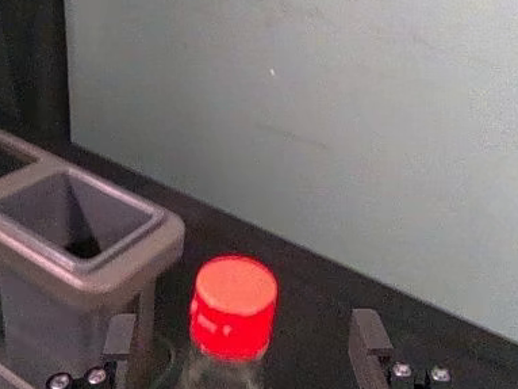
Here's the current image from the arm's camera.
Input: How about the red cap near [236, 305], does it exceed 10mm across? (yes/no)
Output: Yes.
